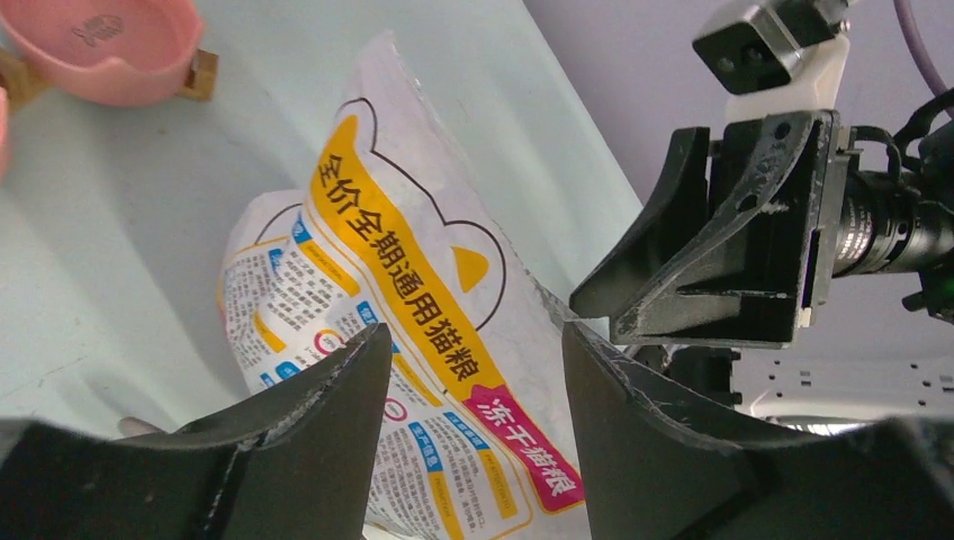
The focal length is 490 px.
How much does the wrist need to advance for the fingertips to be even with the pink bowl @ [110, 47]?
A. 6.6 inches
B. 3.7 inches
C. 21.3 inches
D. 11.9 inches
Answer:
D. 11.9 inches
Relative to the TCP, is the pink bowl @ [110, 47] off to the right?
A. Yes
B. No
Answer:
B. No
